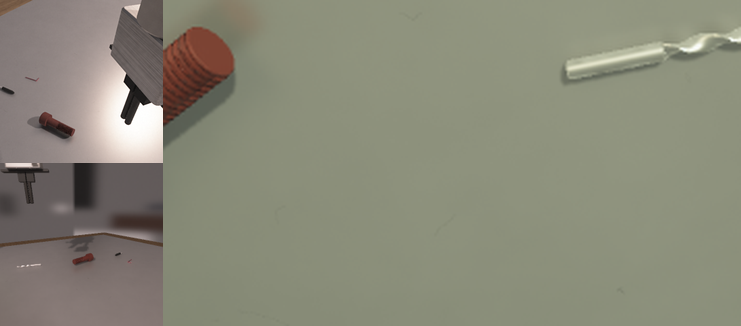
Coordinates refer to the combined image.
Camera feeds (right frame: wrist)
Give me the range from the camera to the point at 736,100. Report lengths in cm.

32.3 cm

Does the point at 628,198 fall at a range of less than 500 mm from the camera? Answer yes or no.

yes

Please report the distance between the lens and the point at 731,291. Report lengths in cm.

37.4 cm

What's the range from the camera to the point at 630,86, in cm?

32.6 cm

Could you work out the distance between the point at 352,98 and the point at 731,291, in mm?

179 mm

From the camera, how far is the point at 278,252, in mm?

393 mm

